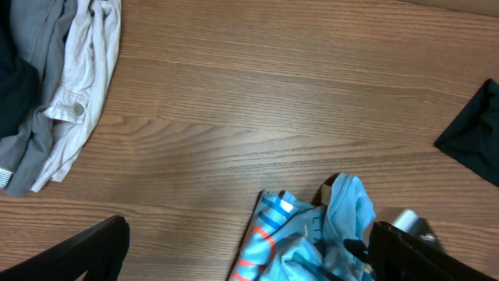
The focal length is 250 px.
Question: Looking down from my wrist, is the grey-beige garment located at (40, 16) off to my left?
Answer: Yes

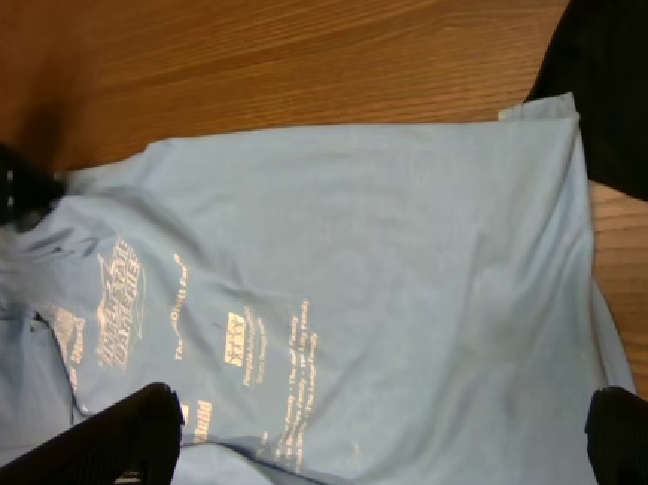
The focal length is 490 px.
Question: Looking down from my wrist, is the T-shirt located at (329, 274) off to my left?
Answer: Yes

